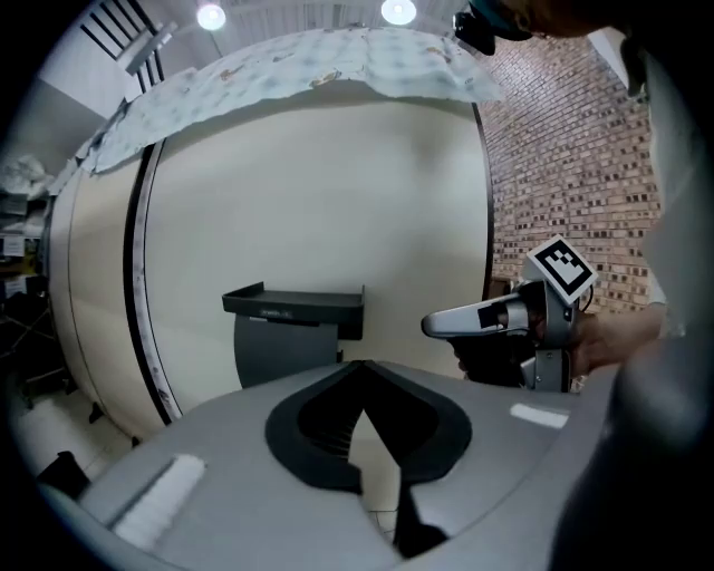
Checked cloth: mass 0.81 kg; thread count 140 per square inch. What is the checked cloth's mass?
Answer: The checked cloth's mass is 0.81 kg.
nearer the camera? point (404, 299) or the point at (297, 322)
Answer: the point at (297, 322)
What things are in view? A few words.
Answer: Table, checked cloth, dark grey holder, handheld gripper with marker, ceiling lights
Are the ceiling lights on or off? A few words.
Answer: They are on
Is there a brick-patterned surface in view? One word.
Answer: Yes
